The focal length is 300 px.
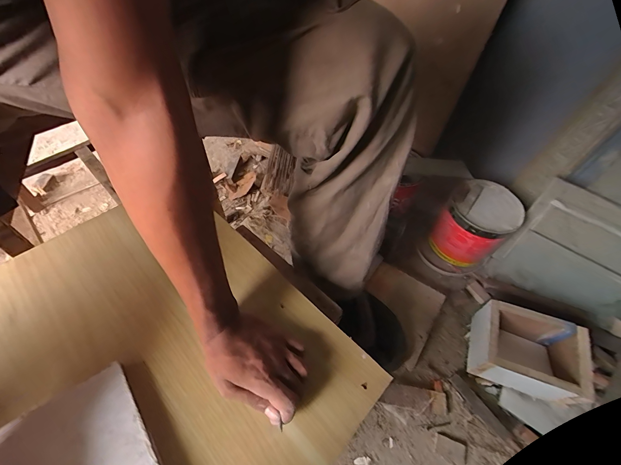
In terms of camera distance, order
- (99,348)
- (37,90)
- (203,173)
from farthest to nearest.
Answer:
(99,348), (37,90), (203,173)

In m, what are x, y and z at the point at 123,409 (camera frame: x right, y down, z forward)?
(-0.195, 0.185, 0.310)

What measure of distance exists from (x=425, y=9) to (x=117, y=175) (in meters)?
0.724

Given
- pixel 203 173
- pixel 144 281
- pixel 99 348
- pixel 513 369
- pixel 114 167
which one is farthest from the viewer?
pixel 513 369

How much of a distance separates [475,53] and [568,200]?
1.276 ft

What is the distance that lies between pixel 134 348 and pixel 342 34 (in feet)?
1.327

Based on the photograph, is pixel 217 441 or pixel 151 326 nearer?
pixel 217 441

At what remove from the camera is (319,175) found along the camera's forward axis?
32.7 cm

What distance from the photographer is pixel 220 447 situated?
1.029ft

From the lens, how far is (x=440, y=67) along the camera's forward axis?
0.872 meters

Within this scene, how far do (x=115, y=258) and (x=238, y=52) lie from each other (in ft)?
1.101

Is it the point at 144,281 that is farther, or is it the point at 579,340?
the point at 579,340

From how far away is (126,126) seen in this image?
0.204 metres

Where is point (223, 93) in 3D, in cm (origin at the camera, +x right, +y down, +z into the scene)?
(-8.9, -14.3, 30.6)

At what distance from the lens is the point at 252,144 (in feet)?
3.284

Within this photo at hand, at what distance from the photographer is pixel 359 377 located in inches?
14.34

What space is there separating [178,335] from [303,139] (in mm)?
286

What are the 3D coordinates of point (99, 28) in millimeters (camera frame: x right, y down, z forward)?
(-115, -112, 163)

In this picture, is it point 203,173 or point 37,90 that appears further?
point 37,90

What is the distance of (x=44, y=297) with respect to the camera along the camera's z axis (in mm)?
388

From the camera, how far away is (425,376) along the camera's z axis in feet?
1.960

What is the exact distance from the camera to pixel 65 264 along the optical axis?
16.39 inches

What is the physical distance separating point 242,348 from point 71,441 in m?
0.184
